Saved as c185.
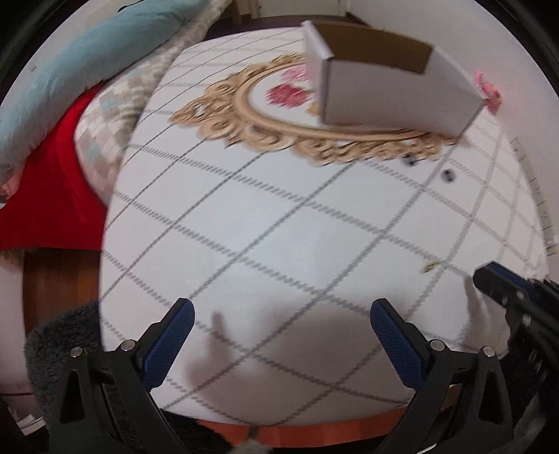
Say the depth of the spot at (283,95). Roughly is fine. Around 8 inches.
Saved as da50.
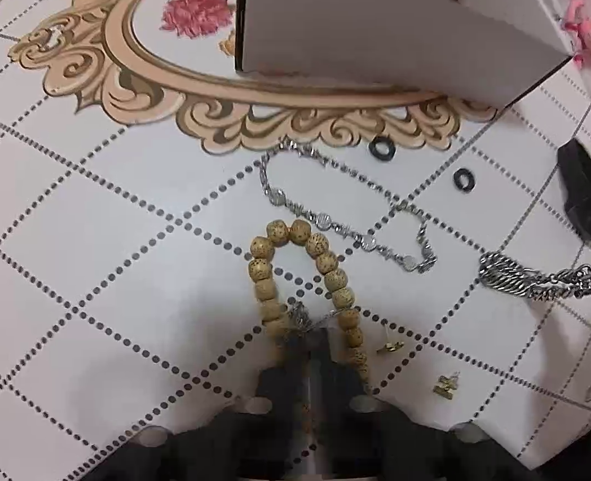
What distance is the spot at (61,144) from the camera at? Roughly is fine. Roughly 5 inches.
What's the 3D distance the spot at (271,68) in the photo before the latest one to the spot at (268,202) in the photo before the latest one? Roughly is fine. 8 inches or so.
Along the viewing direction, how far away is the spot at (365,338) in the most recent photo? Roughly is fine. Depth: 6 inches.
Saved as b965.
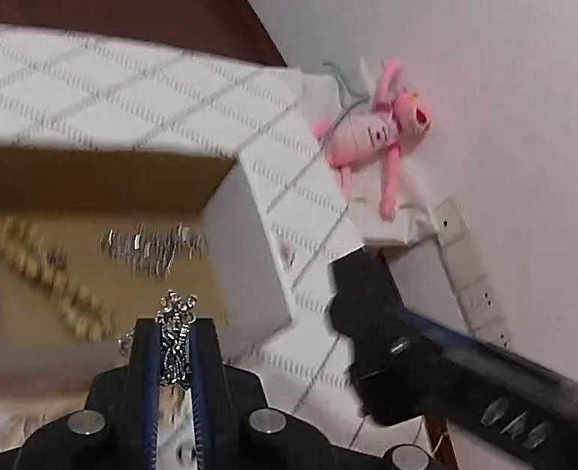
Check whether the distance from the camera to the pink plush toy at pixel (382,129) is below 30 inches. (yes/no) No.
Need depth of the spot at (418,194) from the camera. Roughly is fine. About 37 inches.
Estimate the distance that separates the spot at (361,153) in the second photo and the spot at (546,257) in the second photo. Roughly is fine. It comes to 5 inches.
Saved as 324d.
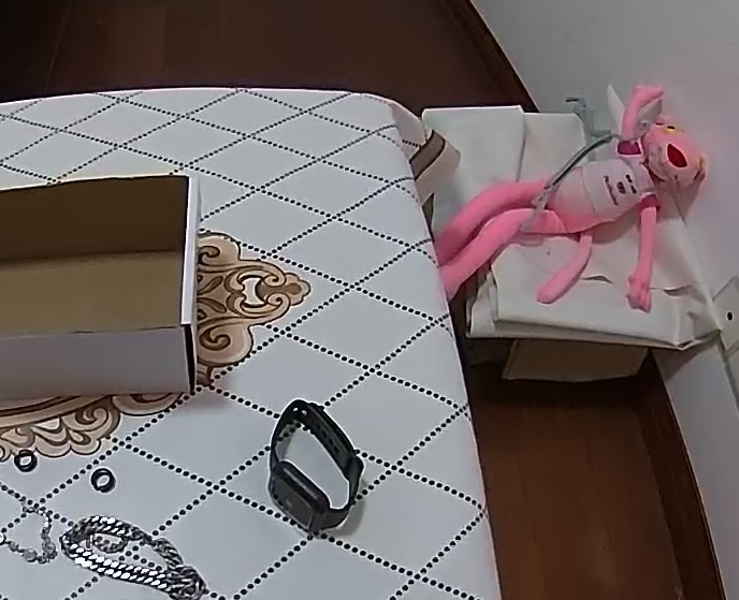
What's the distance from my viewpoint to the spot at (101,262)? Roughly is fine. Close to 17 inches.
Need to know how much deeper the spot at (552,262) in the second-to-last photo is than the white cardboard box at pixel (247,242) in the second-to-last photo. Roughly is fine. by 17 inches
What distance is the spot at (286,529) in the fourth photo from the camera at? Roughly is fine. Depth: 14 inches.
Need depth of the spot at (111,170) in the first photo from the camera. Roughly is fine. Looks like 9 inches.
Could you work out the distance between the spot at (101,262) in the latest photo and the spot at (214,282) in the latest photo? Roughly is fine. I get 3 inches.
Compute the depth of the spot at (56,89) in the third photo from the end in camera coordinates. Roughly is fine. I'd say 6 inches.
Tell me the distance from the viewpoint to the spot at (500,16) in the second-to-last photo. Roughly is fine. 30 inches, roughly.
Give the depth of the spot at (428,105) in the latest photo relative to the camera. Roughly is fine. 54 inches.
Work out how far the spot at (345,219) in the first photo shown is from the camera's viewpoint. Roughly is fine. It's about 6 inches away.
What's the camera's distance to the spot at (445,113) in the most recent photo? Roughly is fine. Roughly 40 inches from the viewpoint.
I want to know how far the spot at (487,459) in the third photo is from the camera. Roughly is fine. The camera is 32 inches from the spot at (487,459) in the third photo.
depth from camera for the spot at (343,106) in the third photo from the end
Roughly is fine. The spot at (343,106) in the third photo from the end sits about 6 inches away.
